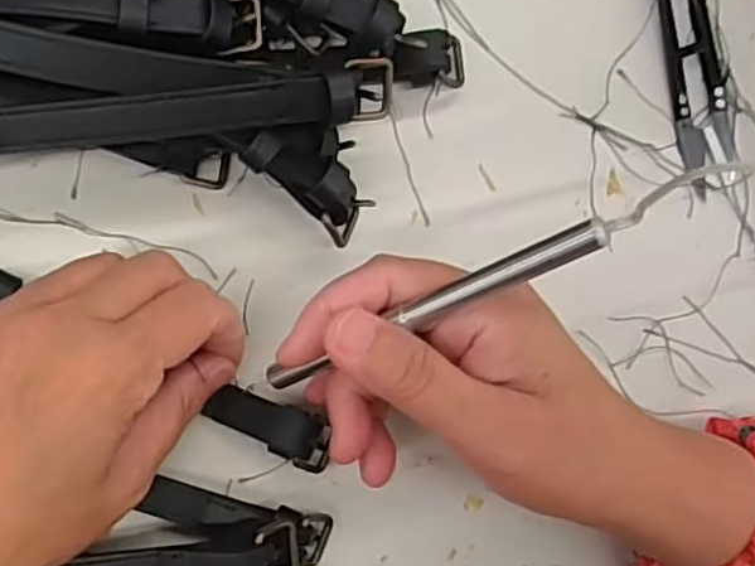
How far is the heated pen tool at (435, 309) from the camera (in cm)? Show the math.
Opposite edges: (267, 386), (618, 223)
Real size across the line of sight ≈ 12.5 cm
Size in pixels = √((618 − 267)² + (386 − 223)²) = 387 px
Focal length ≈ 750 px
Depth = focal length × real size ÷ size in pixels = 750 × 12.5 ÷ 387 = 24.2 cm
